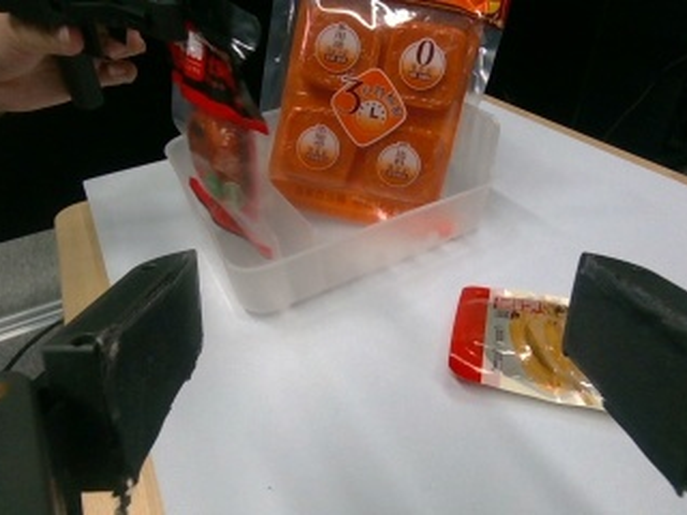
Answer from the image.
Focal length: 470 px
depth reading for the small red sachet @ (215, 151) = 10.9 inches.
depth reading for the spot at pixel (323, 63) = 14.6 inches.
depth reading for the spot at pixel (677, 168) = 63.8 inches.
depth reading for the spot at pixel (627, 370) = 3.1 inches.
depth reading for the spot at pixel (151, 187) = 19.3 inches.
depth reading for the spot at pixel (303, 342) = 12.3 inches.
range to the spot at pixel (24, 282) = 54.9 inches.
the spot at pixel (303, 342) distance from the small red sachet @ (215, 151) = 5.3 inches.
